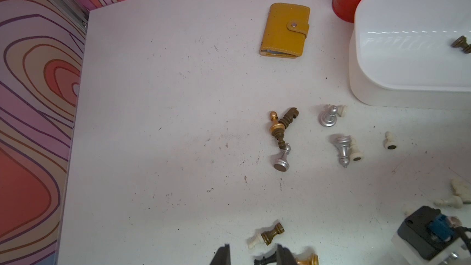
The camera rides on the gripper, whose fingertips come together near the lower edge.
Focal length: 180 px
**What tool-frame translation puts the tip on the yellow wallet?**
2.7 inches right / 5.1 inches up / 13.4 inches forward

**how far is the brass-gold pawn at pixel (267, 234) off the gripper centerline, left or right?**
0.9 inches right

**How far in front of the end effector tip, along its axis, is the red cup?**
13.8 inches

**Tell me which way, left or right, the TCP should go for the red cup.**
right

